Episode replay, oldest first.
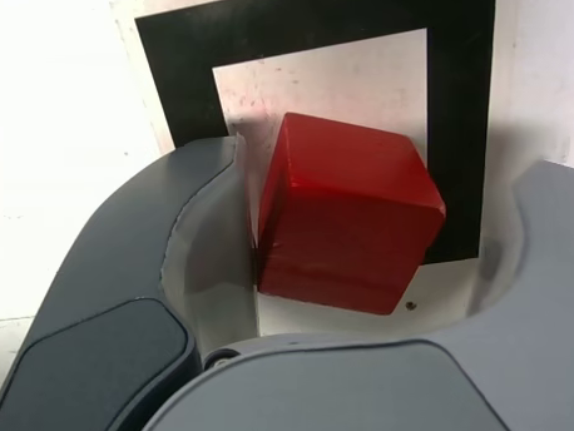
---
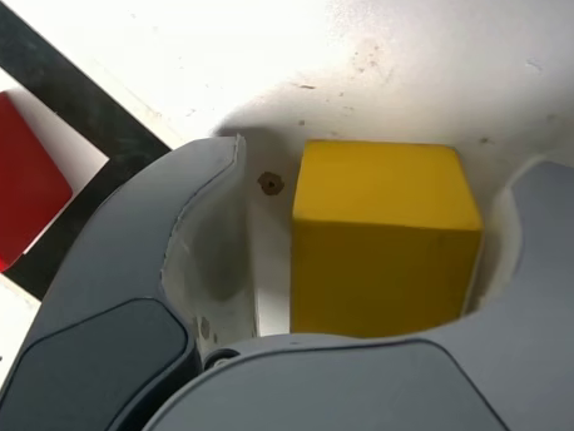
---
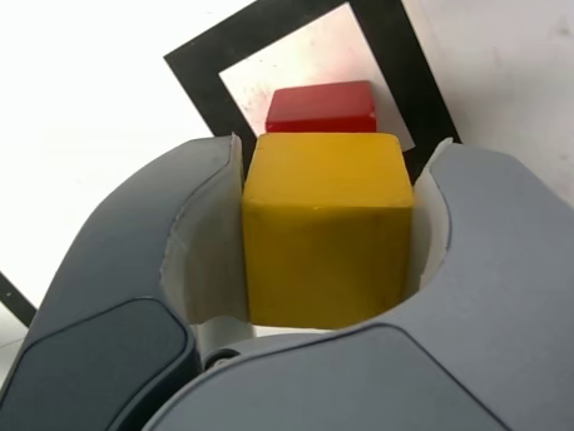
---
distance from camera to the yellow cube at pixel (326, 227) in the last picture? 11.2 centimetres.
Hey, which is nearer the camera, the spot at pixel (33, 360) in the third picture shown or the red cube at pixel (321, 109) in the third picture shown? The spot at pixel (33, 360) in the third picture shown.
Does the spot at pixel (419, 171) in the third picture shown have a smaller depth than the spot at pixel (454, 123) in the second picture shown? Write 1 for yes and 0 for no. 0
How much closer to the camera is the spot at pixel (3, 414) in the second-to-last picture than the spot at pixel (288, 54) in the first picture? 7.8 centimetres.
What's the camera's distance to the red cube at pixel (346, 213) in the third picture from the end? 12.3 centimetres.
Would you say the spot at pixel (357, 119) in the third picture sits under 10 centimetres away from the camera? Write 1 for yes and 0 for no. 0
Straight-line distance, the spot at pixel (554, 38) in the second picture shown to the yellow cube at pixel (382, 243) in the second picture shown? 6.5 centimetres.
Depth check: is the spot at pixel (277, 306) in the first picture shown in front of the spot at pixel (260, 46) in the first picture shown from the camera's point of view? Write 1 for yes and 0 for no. 0
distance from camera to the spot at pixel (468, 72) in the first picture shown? 14.4 centimetres.
